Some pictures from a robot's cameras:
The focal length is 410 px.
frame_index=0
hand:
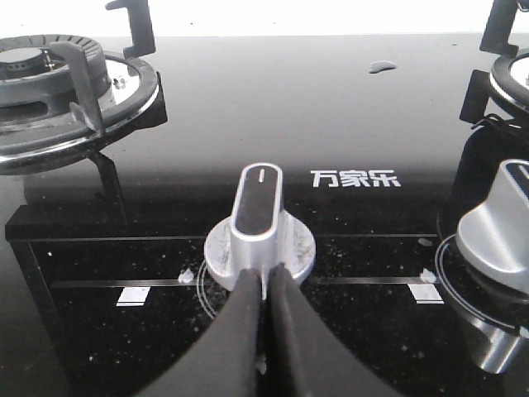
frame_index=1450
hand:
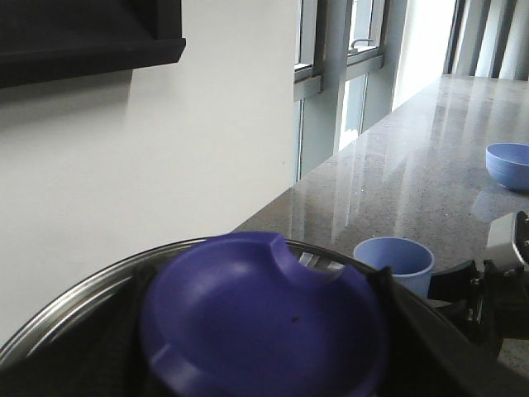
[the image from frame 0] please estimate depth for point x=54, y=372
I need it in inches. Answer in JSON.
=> {"value_in": 5.3}
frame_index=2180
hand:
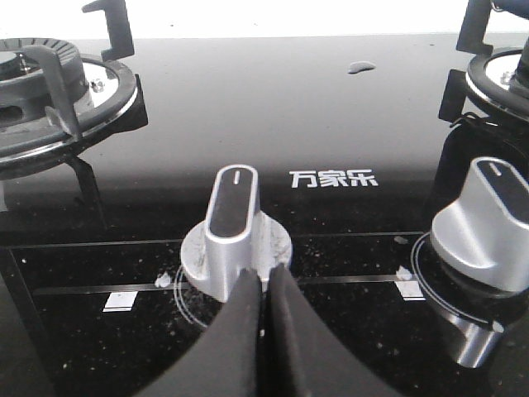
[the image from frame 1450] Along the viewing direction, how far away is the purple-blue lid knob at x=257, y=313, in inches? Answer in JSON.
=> {"value_in": 3.7}
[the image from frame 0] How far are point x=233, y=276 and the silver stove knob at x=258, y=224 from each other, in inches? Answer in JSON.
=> {"value_in": 0.9}
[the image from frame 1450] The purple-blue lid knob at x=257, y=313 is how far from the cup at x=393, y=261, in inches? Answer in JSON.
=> {"value_in": 16.9}
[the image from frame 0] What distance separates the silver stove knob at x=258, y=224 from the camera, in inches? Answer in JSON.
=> {"value_in": 5.1}
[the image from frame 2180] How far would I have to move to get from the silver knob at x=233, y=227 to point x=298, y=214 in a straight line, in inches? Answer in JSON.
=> {"value_in": 2.9}
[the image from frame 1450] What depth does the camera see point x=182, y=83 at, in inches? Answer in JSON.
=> {"value_in": 20.1}
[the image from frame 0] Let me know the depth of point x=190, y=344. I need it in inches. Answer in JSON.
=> {"value_in": 5.6}
